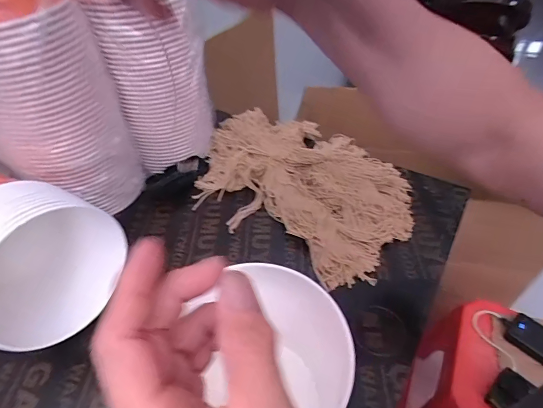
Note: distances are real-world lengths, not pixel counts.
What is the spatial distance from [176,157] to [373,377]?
469 millimetres

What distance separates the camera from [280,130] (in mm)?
679

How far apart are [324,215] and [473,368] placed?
1.701 ft

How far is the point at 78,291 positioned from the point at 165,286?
34.8 cm

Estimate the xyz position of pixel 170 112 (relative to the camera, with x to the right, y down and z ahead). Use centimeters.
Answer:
(-16.8, -15.3, 58.6)

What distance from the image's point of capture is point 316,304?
0.308m

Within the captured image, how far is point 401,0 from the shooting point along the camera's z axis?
24.1 centimetres

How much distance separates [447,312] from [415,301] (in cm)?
38.0

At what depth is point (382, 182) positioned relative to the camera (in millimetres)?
578

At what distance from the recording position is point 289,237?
0.533 meters

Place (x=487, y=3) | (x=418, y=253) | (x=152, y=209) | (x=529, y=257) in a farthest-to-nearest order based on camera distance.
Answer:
(x=487, y=3) → (x=529, y=257) → (x=152, y=209) → (x=418, y=253)

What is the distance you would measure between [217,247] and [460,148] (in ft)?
1.125

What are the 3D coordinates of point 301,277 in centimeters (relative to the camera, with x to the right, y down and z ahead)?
(2.8, 6.8, 32.6)

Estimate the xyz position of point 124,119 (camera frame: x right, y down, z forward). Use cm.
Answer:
(-23.8, -13.6, 56.7)

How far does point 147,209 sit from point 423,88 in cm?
46.8

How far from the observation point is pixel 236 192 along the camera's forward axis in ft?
2.008

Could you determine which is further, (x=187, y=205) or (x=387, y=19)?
(x=187, y=205)

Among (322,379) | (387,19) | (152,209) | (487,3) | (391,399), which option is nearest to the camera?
(387,19)

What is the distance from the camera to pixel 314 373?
0.909ft

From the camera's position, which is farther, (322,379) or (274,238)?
(274,238)

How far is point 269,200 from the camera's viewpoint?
22.70 inches

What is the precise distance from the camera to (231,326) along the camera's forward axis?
154 millimetres

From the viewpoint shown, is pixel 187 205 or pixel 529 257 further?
pixel 529 257
